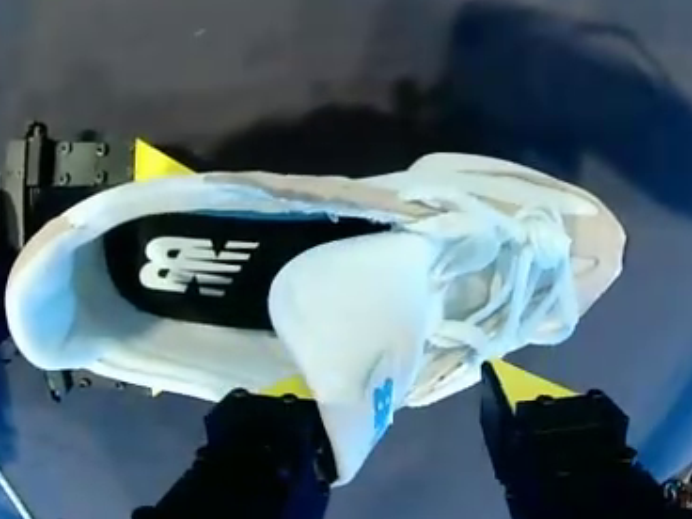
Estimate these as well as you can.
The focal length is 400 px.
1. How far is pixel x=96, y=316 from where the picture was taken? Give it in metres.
about 0.149 metres
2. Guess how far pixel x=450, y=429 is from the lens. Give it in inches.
about 10.0 inches
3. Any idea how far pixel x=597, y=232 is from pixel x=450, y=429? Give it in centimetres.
about 16.9 centimetres
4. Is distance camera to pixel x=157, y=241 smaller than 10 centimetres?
no
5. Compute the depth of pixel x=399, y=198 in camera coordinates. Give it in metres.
about 0.121 metres
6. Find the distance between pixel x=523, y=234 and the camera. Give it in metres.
about 0.132 metres
